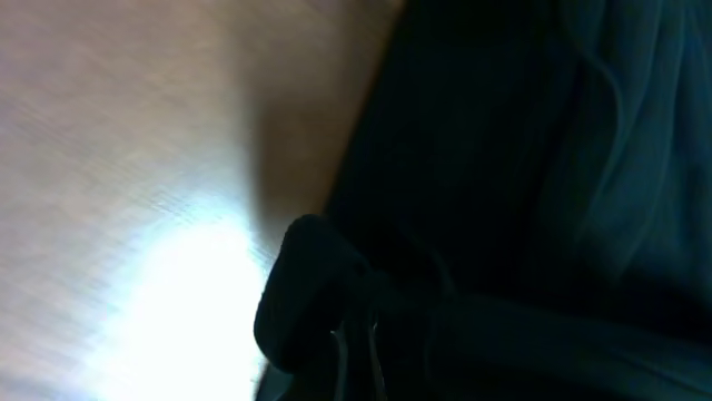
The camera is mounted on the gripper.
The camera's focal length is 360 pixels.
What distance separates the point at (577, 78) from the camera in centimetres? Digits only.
13.9
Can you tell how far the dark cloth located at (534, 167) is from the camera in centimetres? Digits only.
14.5
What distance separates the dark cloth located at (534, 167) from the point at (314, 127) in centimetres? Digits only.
8.9
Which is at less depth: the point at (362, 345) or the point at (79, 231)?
point at (362, 345)
